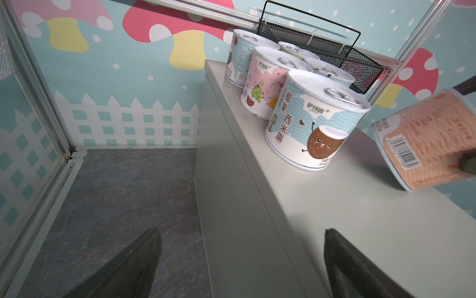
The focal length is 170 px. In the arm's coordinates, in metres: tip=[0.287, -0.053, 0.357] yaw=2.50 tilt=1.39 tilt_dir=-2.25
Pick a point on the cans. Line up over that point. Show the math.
Cans: at (309, 123)
Spot straight below the gripper: (239, 241)
Offset right in the picture ≈ 0.048 m
Offset up in the picture ≈ 0.072 m
Picture right, in the arm's axes = (cos(yaw), sin(yaw)) = (cos(2.50), sin(2.50)) = (-0.801, 0.598)
Picture up, in the arm's axes = (-sin(yaw), cos(yaw)) = (-0.598, -0.801)
Move = offset right * picture right + offset up * picture up = 0.048 * (-0.801, 0.598) + 0.072 * (-0.598, -0.801) = (-0.082, -0.029) m
Target = tip + move = (0.287, -0.053) + (-0.082, -0.029) = (0.205, -0.082) m
Distance to move = sqrt((-0.082)^2 + (-0.029)^2) = 0.087 m
Lined up before moving (within 0.02 m)? 0.087 >= 0.02, so no
